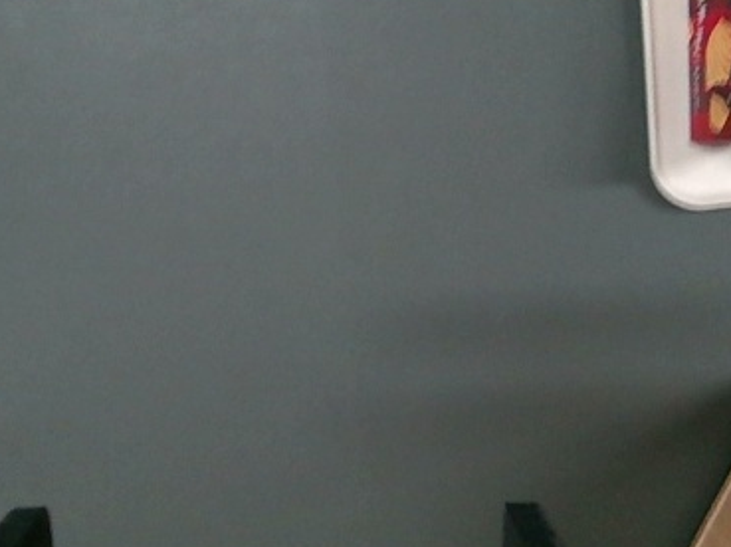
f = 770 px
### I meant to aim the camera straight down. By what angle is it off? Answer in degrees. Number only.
12

